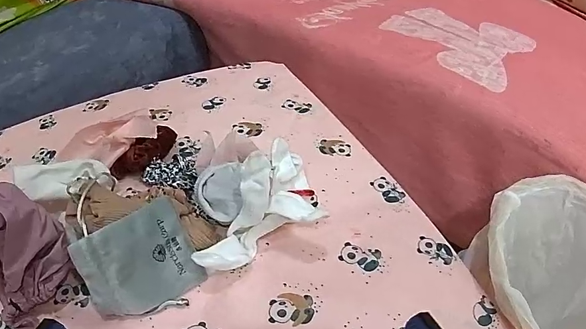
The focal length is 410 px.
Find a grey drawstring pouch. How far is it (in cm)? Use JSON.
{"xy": [134, 265], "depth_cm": 29.0}
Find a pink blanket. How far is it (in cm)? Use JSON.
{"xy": [473, 85], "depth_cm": 42.9}
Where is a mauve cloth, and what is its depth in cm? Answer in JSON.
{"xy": [16, 241], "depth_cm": 26.0}
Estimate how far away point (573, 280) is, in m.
0.374
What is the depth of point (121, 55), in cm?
69.9
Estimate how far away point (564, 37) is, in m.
0.545
